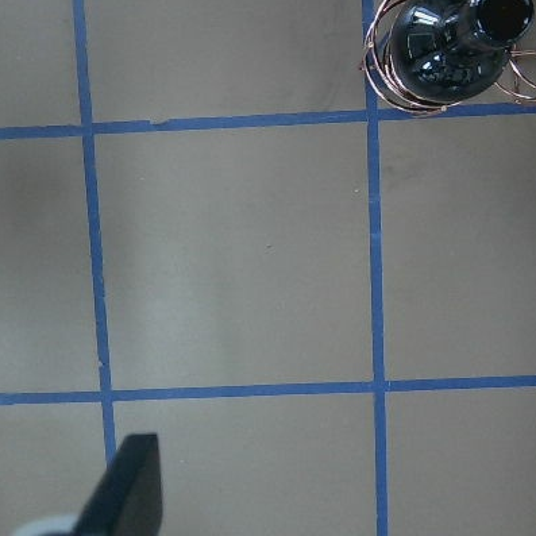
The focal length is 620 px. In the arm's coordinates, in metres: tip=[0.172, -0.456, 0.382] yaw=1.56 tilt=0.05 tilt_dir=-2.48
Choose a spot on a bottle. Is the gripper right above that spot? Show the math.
Bottle: pixel (434, 62)
Spot straight below the gripper: (330, 255)
Error right in the picture ≈ 0.060 m
Error up in the picture ≈ 0.132 m
Picture right, in the arm's axes = (cos(yaw), sin(yaw)) = (cos(1.56), sin(1.56)) = (0.011, 1.000)
Picture up, in the arm's axes = (-sin(yaw), cos(yaw)) = (-1.000, 0.011)
Move = error right × picture right + error up × picture up = 0.060 × (0.011, 1.000) + 0.132 × (-1.000, 0.011) = (-0.131, 0.061) m
Goal = tip + move = (0.172, -0.456) + (-0.131, 0.061) = (0.041, -0.395) m
Length of the move = √((-0.131)² + 0.061²) = 0.145 m
Lined up (within 0.02 m)? 0.145 ≥ 0.02, so no
